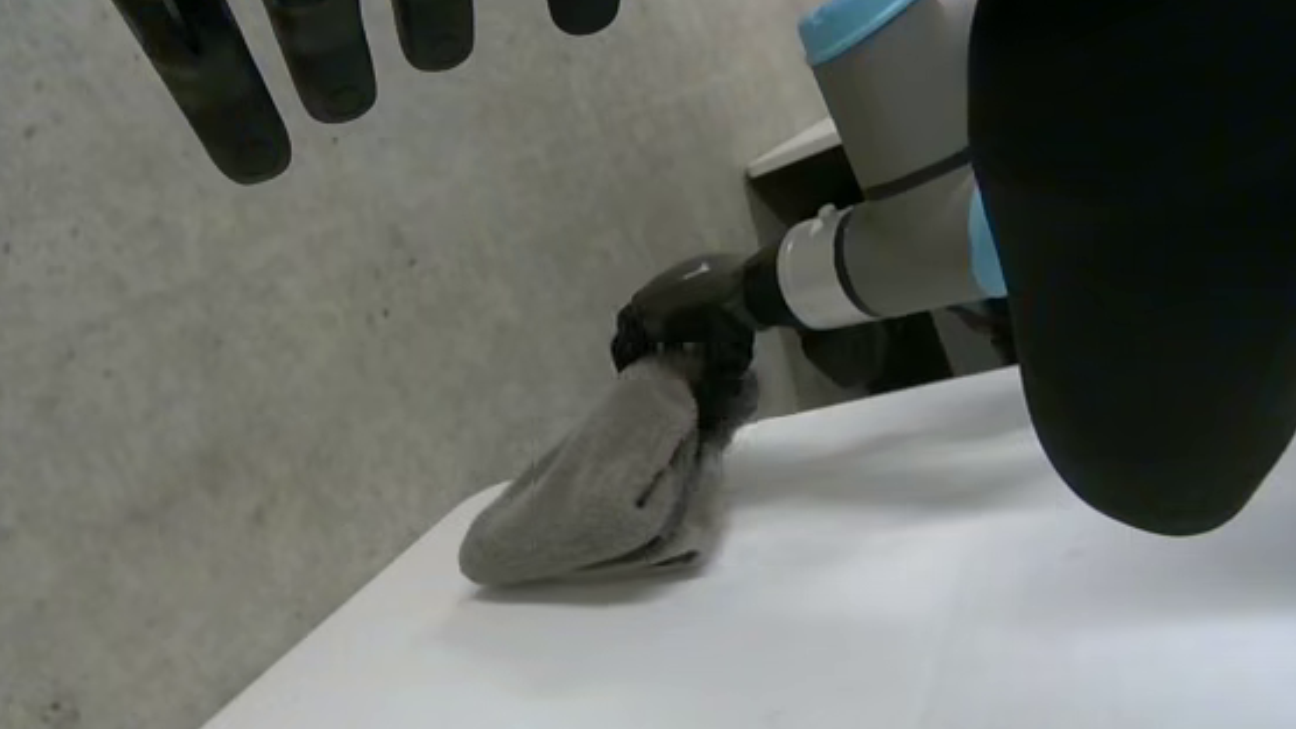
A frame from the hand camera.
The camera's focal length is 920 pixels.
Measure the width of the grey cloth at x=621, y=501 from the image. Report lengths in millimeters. Maybe 115 millimeters.
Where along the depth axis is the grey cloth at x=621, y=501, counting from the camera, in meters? 0.558 meters, roughly.
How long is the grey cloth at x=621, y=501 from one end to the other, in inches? Approximately 7.5 inches.
